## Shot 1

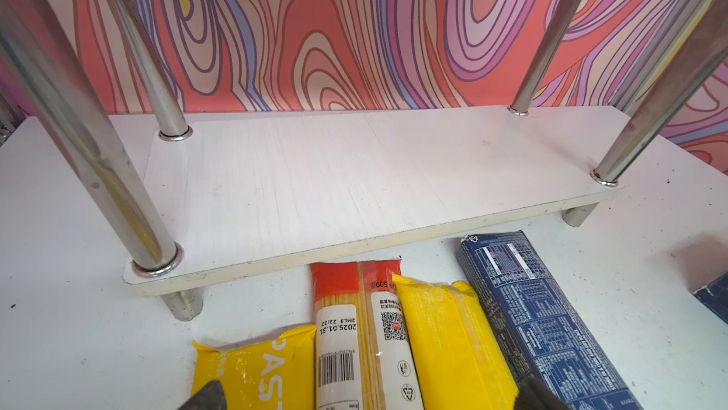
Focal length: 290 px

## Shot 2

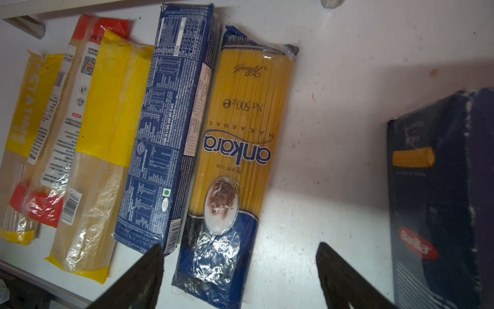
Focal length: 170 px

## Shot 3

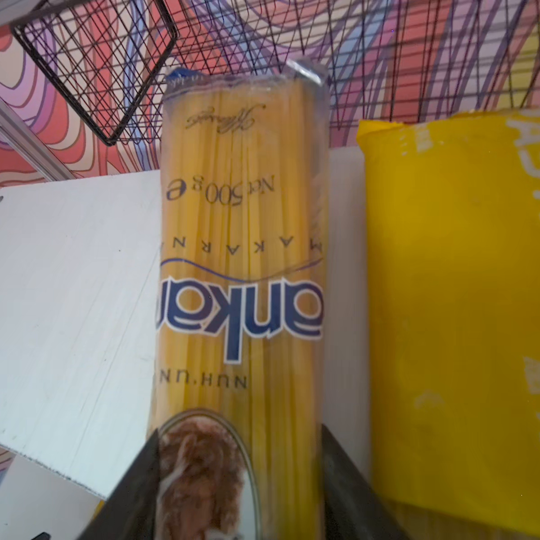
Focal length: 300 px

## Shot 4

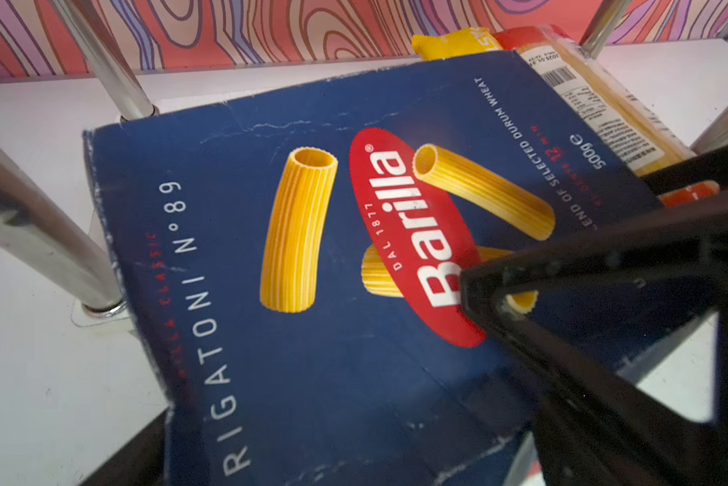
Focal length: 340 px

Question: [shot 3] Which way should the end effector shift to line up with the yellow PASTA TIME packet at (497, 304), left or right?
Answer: Right.

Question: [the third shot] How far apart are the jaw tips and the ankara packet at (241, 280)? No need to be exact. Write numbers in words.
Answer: Five centimetres.

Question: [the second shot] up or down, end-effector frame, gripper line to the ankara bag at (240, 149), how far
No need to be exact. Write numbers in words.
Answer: Up: one centimetre.

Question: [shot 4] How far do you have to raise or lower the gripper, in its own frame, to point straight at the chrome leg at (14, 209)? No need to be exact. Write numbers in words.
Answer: Up: three centimetres.

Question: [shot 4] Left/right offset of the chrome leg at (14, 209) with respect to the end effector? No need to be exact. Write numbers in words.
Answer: Left: fourteen centimetres.

